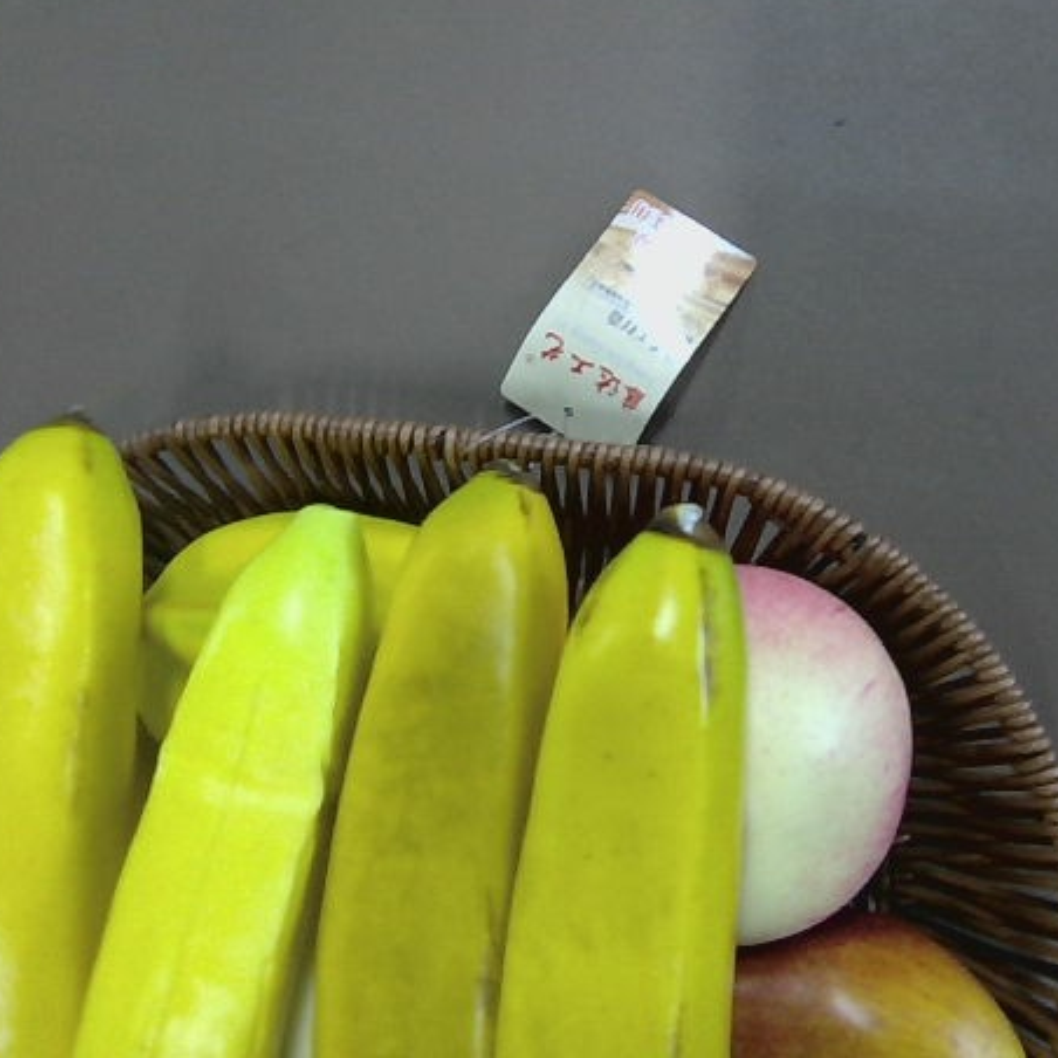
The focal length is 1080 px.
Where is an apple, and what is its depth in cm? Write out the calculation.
Location: (829, 754)
Edge pixels: (825, 591), (825, 916)
Apparent span = 916 - 591 = 325 px
Actual span: about 6.8 cm
Depth = focal length * actual span / apparent span = 1080 * 6.8 / 325 = 22.6 cm
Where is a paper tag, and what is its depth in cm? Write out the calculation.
Location: (600, 356)
Edge pixels: (564, 283), (684, 364)
Apparent span = sqrt((684 - 564)^2 + (364 - 283)^2) = 145 px
Actual span: about 4.2 cm
Depth = focal length * actual span / apparent span = 1080 * 4.2 / 145 = 31.3 cm
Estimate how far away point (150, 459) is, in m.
0.283
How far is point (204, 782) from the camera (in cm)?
20.1
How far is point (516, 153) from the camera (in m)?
0.321
